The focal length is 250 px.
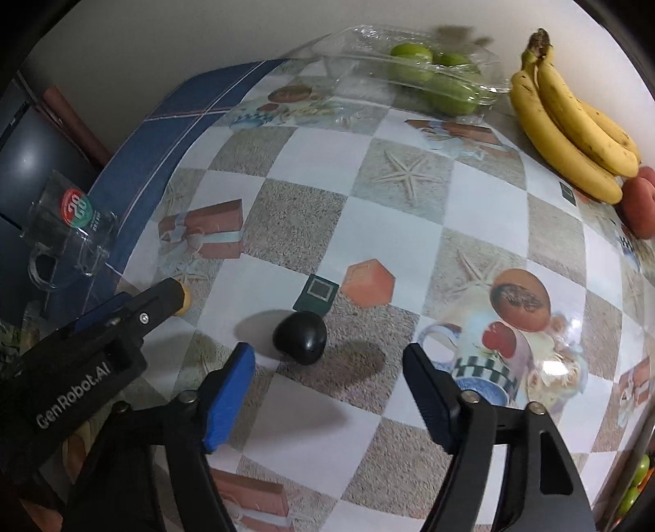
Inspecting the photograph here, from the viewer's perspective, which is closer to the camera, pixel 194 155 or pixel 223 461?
pixel 223 461

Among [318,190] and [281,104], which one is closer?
[318,190]

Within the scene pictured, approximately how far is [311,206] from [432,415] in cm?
14.3

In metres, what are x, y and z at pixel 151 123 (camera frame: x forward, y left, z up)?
(0.282, 0.294, 0.266)

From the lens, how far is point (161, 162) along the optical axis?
0.746 feet

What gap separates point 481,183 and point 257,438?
0.761 feet

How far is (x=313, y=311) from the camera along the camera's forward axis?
146 millimetres

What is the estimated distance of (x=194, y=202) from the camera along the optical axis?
0.19 m

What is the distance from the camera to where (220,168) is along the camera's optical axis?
0.19 meters

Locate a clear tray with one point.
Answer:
[348,49]

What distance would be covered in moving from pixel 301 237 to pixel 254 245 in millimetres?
34

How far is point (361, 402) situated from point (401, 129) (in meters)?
0.21

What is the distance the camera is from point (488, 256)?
13.7 centimetres

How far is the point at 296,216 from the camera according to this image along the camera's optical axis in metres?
0.17

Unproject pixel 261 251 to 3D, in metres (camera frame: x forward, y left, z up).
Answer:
(0.163, 0.043, 0.020)

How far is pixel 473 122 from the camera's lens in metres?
0.18

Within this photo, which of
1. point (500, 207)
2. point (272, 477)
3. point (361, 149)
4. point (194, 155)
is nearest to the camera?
point (272, 477)

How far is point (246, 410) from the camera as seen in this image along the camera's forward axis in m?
0.13
